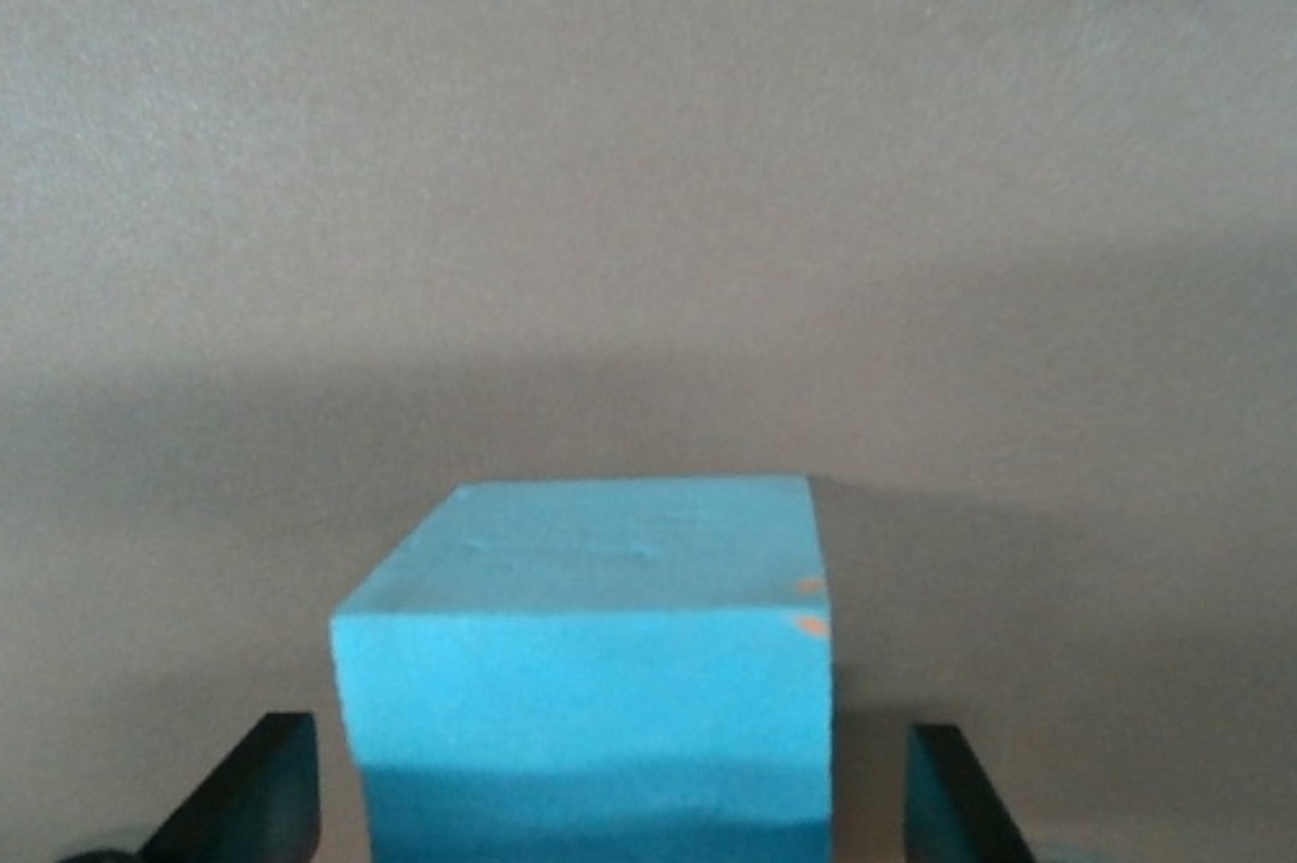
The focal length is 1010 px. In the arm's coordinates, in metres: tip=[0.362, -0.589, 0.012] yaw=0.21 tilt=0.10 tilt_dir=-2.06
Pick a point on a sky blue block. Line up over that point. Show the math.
Sky blue block: pixel (592, 771)
Where the gripper would land: (614, 772)
Error right in the image: about 0.003 m
Error up in the image: about 0.022 m
Image right, in the arm's axes = (cos(yaw), sin(yaw)) = (cos(0.21), sin(0.21)) = (0.978, 0.208)
Image up, in the arm's axes = (-sin(yaw), cos(yaw)) = (-0.208, 0.978)
Move = error right * image right + error up * image up = 0.003 * (0.978, 0.208) + 0.022 * (-0.208, 0.978) = (-0.002, 0.022) m
New position = tip + move = (0.362, -0.589) + (-0.002, 0.022) = (0.360, -0.567) m
Length of the move = sqrt((-0.002)^2 + 0.022^2) = 0.022 m
Lined up to begin with (within 0.02 m)? 0.022 >= 0.02, so no
